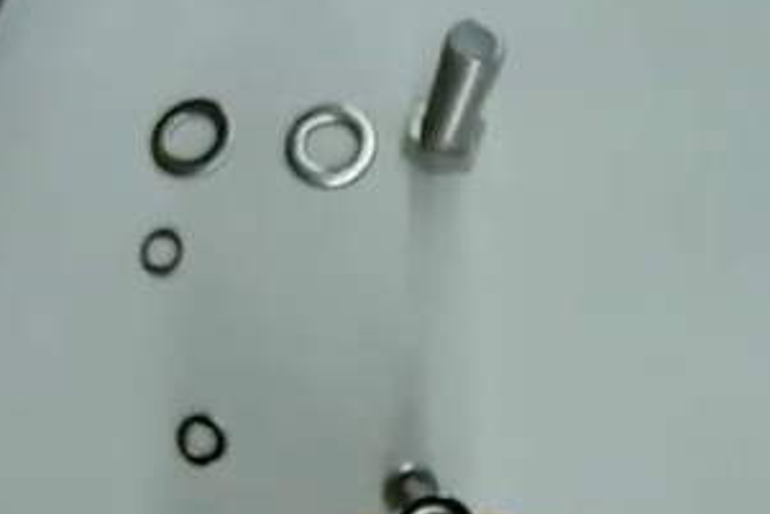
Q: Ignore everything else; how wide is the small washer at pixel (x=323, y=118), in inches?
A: 1.4 in
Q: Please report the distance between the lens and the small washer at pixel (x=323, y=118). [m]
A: It's about 0.210 m away.
